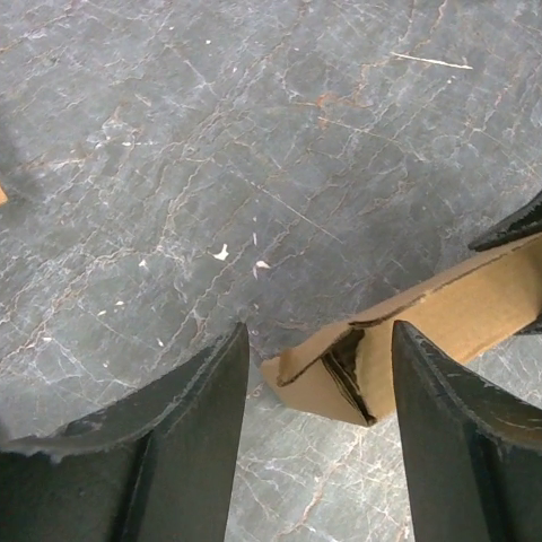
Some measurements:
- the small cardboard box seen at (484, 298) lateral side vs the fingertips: right
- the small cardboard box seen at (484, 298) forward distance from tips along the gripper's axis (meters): 0.022
